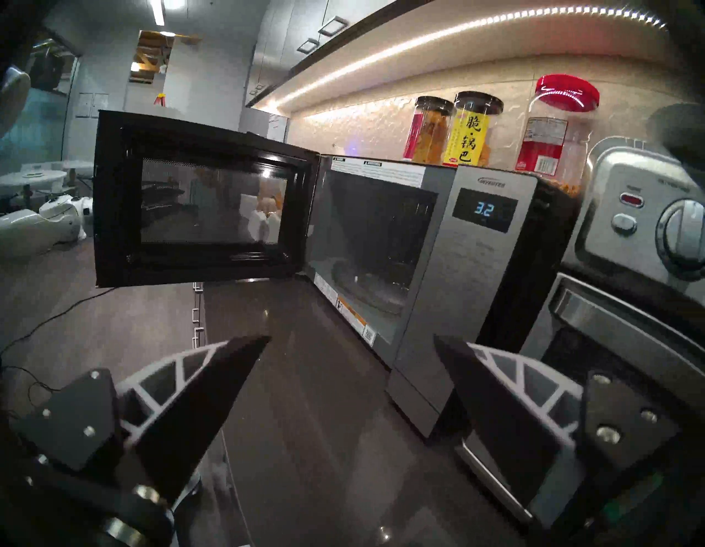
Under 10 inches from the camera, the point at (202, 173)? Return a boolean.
false
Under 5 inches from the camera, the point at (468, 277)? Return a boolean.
false
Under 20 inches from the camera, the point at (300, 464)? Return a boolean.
true
